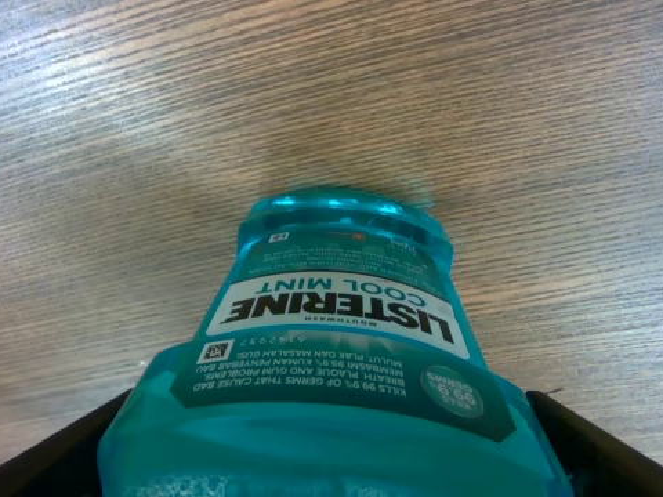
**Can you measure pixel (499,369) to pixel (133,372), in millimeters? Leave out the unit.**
177

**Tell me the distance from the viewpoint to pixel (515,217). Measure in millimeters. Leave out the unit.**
181

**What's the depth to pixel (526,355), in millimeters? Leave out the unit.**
206

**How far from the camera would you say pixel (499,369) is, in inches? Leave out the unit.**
8.3

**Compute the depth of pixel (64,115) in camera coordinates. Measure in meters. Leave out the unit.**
0.174

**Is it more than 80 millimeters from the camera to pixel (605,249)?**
Yep.

